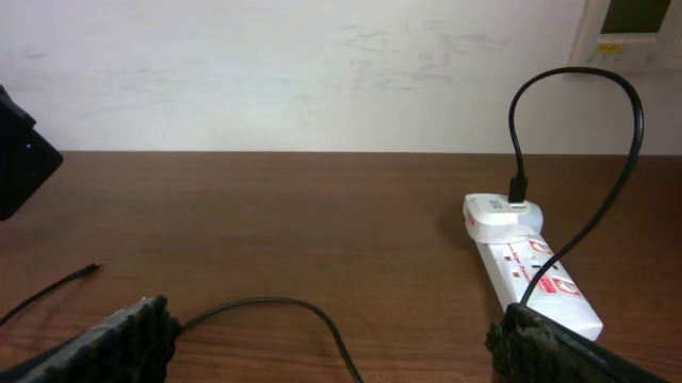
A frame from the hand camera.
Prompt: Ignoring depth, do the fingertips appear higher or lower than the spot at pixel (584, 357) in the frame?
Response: higher

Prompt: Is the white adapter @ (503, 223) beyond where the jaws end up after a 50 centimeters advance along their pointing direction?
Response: no

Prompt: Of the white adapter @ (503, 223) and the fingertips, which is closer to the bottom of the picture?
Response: the fingertips

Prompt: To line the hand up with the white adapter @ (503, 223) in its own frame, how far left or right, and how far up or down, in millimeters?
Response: 161 millimeters to the right, 99 millimeters down

